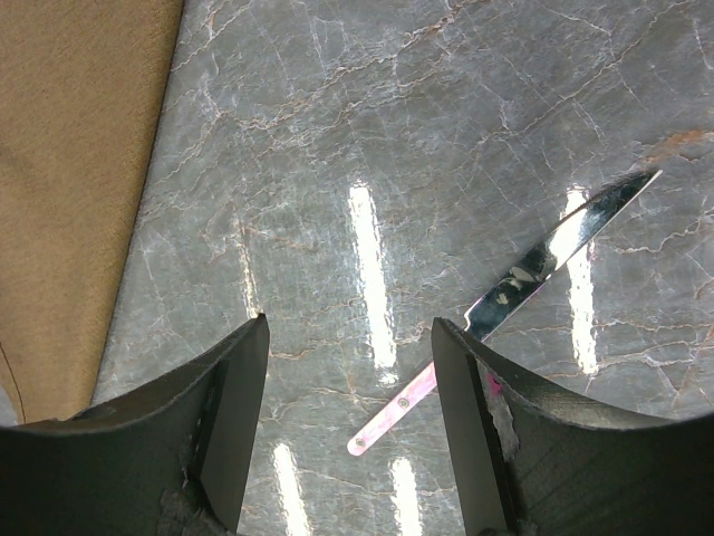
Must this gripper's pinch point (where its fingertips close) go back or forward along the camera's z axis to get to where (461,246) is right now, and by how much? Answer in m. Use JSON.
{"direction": "forward", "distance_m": 0.086}

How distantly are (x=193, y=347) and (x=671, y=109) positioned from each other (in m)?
0.321

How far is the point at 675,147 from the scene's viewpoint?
0.621 feet

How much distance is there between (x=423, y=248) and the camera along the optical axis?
0.243m

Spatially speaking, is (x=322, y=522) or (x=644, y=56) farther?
(x=322, y=522)

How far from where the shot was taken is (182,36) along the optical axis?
26.1 centimetres

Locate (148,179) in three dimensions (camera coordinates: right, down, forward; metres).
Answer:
(-0.143, -0.062, 0.300)

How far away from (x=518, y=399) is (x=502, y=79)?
176 mm

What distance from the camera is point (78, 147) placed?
12.33 inches

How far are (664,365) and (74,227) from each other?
401mm

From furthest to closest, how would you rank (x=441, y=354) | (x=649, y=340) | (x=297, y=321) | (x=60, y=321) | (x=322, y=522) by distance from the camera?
(x=60, y=321), (x=322, y=522), (x=297, y=321), (x=649, y=340), (x=441, y=354)

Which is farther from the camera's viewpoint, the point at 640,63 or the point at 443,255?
the point at 443,255

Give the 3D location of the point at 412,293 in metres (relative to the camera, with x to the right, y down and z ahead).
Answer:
(0.033, 0.014, 0.252)

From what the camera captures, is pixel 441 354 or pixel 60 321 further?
pixel 60 321

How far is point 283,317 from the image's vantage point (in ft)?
0.948

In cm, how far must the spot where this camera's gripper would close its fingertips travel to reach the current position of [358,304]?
11.8

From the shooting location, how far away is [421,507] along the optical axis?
0.289 meters

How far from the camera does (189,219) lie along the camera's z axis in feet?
0.972

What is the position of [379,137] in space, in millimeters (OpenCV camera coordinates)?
(13, -71, 235)

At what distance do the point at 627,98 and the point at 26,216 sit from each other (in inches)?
16.72

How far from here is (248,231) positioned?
0.924 ft

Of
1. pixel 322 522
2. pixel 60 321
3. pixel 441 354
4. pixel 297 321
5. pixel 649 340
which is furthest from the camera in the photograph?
pixel 60 321

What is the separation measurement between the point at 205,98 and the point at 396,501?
291 mm

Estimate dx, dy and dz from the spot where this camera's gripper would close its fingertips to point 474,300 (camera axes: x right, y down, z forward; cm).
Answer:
(6.8, -0.3, 9.1)

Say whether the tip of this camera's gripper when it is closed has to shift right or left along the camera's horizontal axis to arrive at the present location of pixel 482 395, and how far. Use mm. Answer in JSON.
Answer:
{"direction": "right", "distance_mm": 29}

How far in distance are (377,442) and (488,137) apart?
201mm

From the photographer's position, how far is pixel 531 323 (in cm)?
23.2
